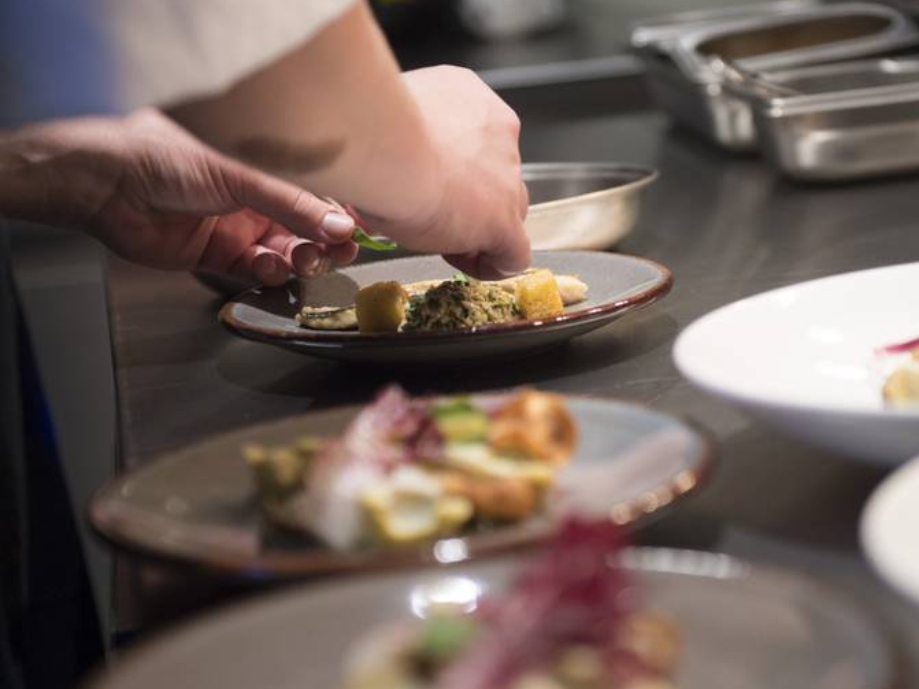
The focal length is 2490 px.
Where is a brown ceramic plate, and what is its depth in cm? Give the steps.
Pixel: (244, 544)
Edge pixels: (96, 522), (710, 462)
Apparent size = √((710 − 96)² + (522 − 462)²) = 617 px
Real size ≈ 25.8 cm
Distance = focal length × real size / apparent size = 2490 × 25.8 / 617 = 104.1 cm
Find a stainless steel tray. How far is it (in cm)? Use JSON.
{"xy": [870, 115], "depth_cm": 179.3}
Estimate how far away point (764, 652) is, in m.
0.89
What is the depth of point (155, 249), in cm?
150.8
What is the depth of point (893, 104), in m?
1.79
